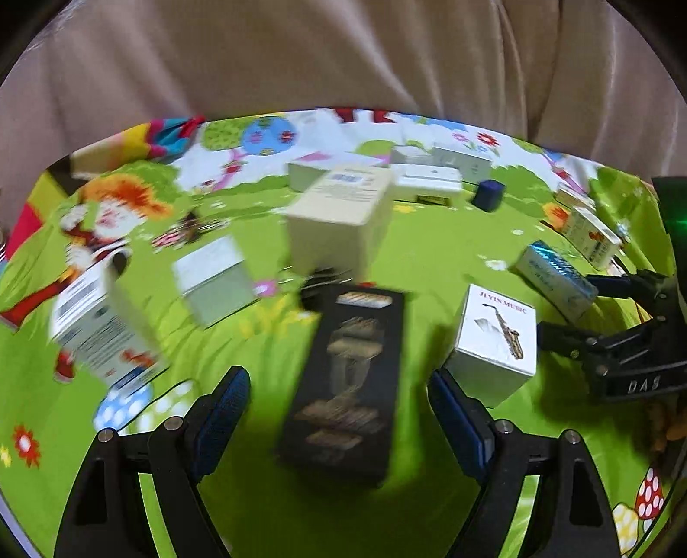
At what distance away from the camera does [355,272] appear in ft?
0.546

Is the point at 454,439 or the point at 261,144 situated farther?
the point at 261,144

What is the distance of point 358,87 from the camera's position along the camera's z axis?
0.363m

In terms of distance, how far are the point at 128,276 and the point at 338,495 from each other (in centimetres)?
25.1

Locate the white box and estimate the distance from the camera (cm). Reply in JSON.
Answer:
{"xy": [494, 344], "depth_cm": 9.3}

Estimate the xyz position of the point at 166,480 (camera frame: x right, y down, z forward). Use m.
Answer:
(-0.045, 0.050, 0.042)

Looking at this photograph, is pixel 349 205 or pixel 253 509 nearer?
pixel 253 509

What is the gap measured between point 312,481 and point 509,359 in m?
0.098

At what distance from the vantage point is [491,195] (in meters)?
0.249

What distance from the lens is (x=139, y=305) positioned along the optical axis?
0.553 ft

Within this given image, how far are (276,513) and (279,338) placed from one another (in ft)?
0.317

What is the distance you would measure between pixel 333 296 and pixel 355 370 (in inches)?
1.29

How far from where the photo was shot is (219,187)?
32.6 centimetres

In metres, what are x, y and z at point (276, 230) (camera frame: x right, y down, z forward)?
(-0.060, -0.044, 0.232)

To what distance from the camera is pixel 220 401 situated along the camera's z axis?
8.1 centimetres

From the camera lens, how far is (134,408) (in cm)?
10.8

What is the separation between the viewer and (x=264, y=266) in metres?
0.195

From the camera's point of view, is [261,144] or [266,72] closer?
[266,72]
